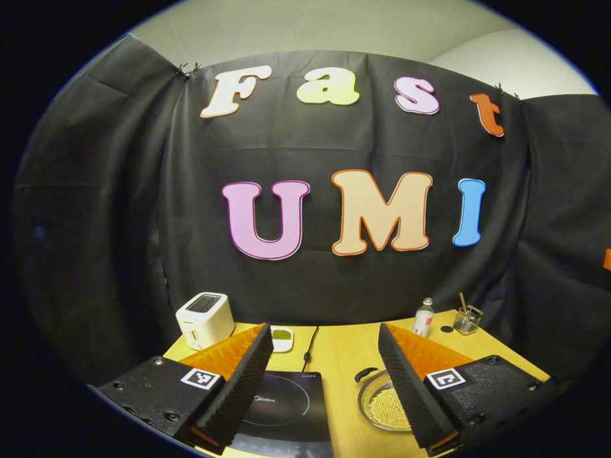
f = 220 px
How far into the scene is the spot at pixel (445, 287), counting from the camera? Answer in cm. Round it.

73

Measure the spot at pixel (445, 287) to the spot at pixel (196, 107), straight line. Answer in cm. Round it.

140

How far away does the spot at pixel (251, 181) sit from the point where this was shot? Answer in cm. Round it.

73

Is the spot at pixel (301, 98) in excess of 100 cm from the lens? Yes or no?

no

